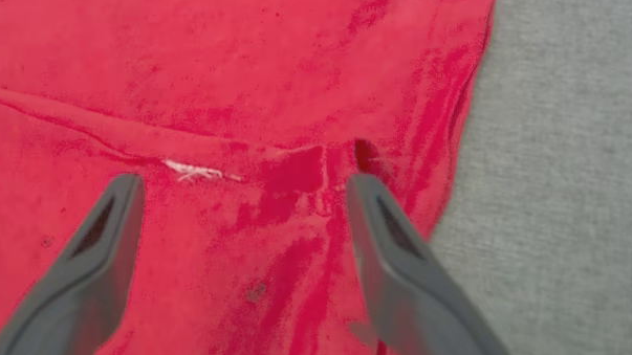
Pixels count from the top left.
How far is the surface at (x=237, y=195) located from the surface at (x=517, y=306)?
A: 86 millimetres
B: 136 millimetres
A
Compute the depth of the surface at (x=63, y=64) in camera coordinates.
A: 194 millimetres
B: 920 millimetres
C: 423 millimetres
A
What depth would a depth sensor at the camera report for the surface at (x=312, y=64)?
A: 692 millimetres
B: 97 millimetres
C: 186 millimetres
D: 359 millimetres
C
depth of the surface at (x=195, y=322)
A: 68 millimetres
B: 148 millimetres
B
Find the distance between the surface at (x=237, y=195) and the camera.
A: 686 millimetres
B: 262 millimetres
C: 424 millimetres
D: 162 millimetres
D
